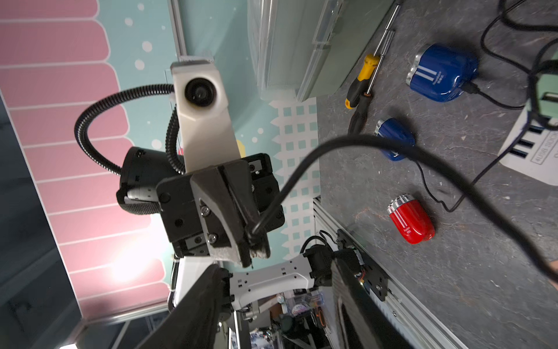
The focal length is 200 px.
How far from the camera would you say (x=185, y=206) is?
0.535 ft

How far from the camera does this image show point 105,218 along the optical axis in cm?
68.8

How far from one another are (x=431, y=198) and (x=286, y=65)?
0.342 meters

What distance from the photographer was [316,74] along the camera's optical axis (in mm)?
416

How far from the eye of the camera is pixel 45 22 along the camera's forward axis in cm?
55.1

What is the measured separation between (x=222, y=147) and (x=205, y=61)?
0.064m

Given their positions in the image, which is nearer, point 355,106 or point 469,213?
point 469,213

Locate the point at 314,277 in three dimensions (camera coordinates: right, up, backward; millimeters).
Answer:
(98, -244, -471)

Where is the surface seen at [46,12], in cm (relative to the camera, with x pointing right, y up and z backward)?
(-64.2, 41.1, -54.7)

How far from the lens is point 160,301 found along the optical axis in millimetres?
785

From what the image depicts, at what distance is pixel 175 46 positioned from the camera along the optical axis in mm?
598

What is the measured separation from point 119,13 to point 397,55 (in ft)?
2.475

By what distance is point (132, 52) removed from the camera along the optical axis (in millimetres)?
602

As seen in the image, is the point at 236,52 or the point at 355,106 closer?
the point at 355,106

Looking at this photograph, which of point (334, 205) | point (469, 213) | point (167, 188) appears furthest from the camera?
point (334, 205)

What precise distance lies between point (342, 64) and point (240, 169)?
0.379 metres

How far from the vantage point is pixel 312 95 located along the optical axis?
493 mm

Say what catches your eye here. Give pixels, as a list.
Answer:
- cable [356, 140]
